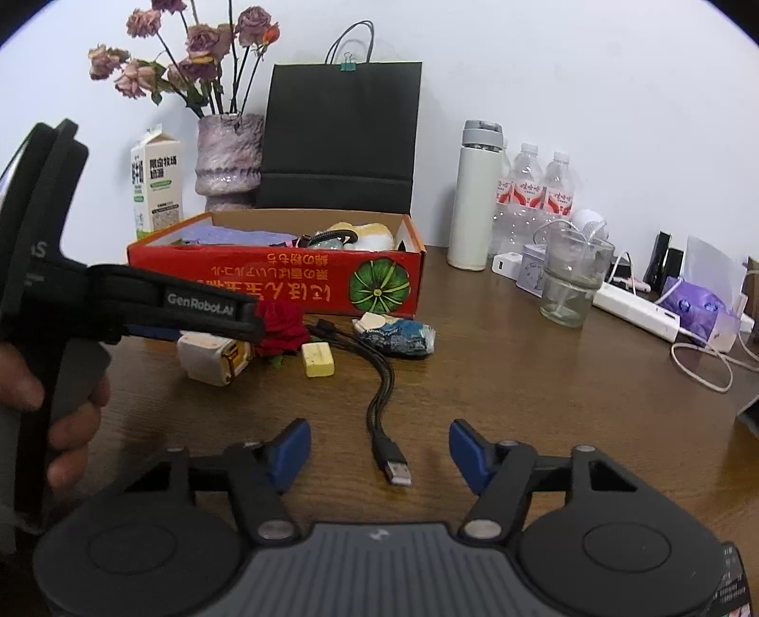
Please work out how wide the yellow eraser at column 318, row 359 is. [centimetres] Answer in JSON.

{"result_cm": 2.3}

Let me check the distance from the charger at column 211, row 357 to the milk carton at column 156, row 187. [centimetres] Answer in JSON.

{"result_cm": 42.3}

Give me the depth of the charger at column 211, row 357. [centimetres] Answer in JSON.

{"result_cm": 22.5}

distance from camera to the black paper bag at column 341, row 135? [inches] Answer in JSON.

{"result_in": 18.8}

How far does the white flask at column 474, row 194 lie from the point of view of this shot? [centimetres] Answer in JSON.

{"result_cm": 47.1}

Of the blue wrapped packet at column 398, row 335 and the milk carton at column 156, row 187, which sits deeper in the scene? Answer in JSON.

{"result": "milk carton"}

